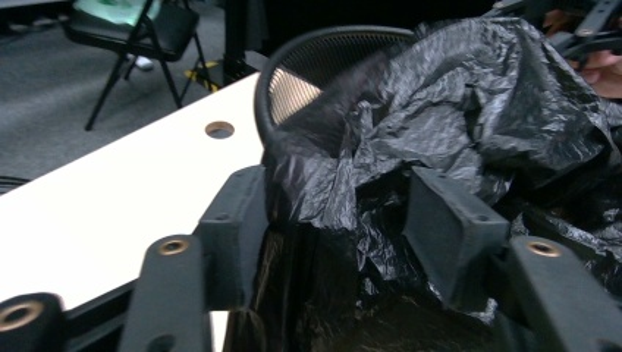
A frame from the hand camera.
Please tell me the depth of point (119, 107) as seen from the camera. Tell me briefly.
Point (119, 107) lies at roughly 148.6 centimetres from the camera.
From the camera, how far is point (220, 248)? Tell me briefly.
Point (220, 248) appears at a camera distance of 7.3 centimetres.
Could you estimate how far point (153, 119) is from the camera? Tell me briefly.
Point (153, 119) lies at roughly 147.8 centimetres from the camera.
camera to point (455, 272) distance pls
Tell me briefly.
The distance between the lens and point (455, 272) is 7.4 centimetres.
Measure the straight-line distance from point (85, 131) to point (37, 276). Tell me briefly.
The distance of point (85, 131) from point (37, 276) is about 125.3 centimetres.
What's the distance from my viewpoint to point (189, 173)? Use a full sentence.
The distance from the camera to point (189, 173) comes out to 46.2 centimetres.
I want to know how far point (37, 276) is from the camera. Use a full sentence.
From the viewpoint of this photo, point (37, 276) is 32.9 centimetres away.
